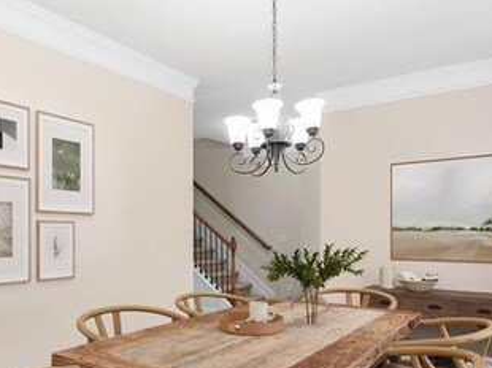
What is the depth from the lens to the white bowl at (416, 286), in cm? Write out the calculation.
Edge pixels: (400, 285), (437, 283)
Real size across the line of sight ~ 31.0 cm
Apparent size = sqrt((437 - 400)**2 + (285 - 283)**2) = 37 px
Focal length ~ 450 px
Depth = focal length * real size / apparent size = 450 * 31.0 / 37 = 377.0 cm
